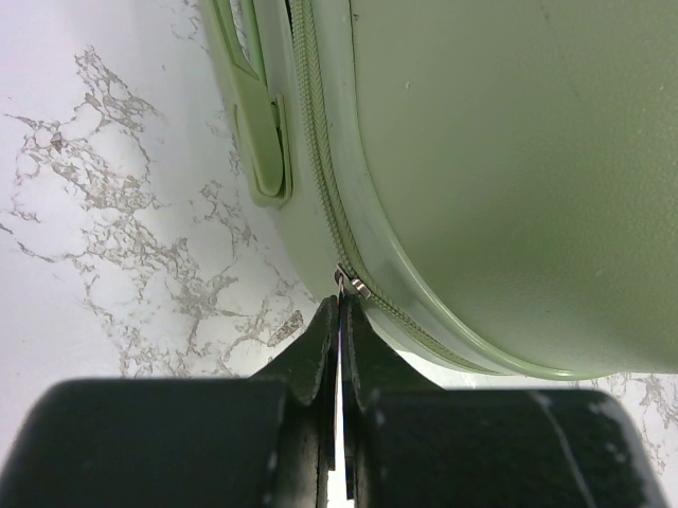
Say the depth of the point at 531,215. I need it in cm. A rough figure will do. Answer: 10
